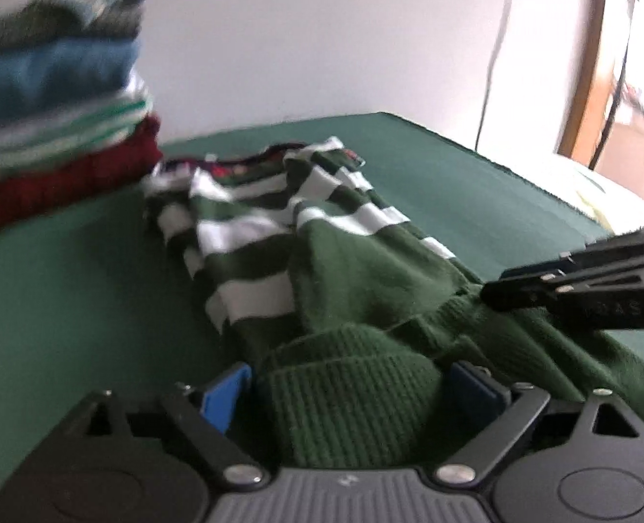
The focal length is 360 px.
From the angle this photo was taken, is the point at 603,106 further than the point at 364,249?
Yes

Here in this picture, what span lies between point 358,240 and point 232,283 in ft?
0.265

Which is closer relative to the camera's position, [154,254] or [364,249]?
[364,249]

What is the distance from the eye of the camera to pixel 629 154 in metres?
1.588

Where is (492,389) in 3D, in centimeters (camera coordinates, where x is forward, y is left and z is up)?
(10.1, -5.3, -4.0)

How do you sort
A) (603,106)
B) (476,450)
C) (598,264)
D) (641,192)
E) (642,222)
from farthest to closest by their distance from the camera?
1. (641,192)
2. (603,106)
3. (642,222)
4. (598,264)
5. (476,450)

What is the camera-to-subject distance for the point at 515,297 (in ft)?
0.575

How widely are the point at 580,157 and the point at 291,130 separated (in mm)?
1267

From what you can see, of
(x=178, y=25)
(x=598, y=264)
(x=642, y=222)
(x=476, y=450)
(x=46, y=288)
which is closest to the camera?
(x=476, y=450)

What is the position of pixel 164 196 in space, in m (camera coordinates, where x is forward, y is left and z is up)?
(0.276, 0.129, 0.054)

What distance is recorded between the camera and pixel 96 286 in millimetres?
230

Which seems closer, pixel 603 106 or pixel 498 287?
pixel 498 287

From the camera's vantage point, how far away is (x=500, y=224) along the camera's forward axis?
334 millimetres

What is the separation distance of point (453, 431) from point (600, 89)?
1530 millimetres

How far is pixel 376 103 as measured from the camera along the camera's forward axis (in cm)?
66.5

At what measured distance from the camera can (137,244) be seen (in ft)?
0.900

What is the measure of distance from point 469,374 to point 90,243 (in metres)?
0.304

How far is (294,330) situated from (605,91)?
1.581 metres

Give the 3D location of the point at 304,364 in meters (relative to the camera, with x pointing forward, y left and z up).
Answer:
(0.140, 0.007, -0.040)

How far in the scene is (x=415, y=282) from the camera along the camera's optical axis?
20.6 centimetres

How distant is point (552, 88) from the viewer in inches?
36.65

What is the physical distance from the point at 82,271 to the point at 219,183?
6.04 inches

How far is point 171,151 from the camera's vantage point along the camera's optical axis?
453 millimetres
